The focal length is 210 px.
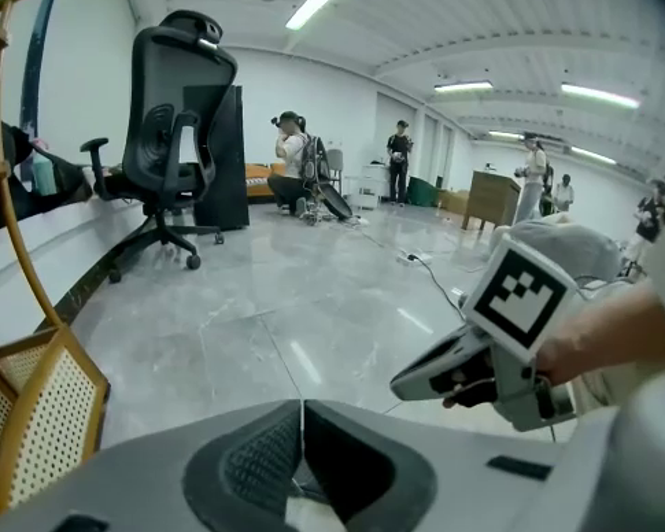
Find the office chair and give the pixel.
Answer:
[176,95]

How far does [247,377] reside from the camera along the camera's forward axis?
0.366 meters

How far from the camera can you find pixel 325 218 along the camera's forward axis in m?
2.091

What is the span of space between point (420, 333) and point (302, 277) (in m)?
0.484

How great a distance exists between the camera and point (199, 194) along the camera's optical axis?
86.4 centimetres

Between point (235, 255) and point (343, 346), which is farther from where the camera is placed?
point (235, 255)

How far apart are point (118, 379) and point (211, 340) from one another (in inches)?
9.99

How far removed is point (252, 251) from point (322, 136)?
11.915 feet

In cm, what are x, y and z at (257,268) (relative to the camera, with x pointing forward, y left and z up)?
(88.5, 33.7, -0.4)

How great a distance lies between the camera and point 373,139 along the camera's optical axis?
437.1 centimetres

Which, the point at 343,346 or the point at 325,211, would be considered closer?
the point at 343,346

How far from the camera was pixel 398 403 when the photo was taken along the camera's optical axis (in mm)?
354

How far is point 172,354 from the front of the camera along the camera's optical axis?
0.380 metres

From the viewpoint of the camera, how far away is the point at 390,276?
36.58 inches

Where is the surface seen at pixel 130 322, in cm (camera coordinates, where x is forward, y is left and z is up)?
(44.5, 62.6, -16.0)

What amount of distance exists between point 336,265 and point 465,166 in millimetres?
7214

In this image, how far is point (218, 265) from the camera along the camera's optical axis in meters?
0.884
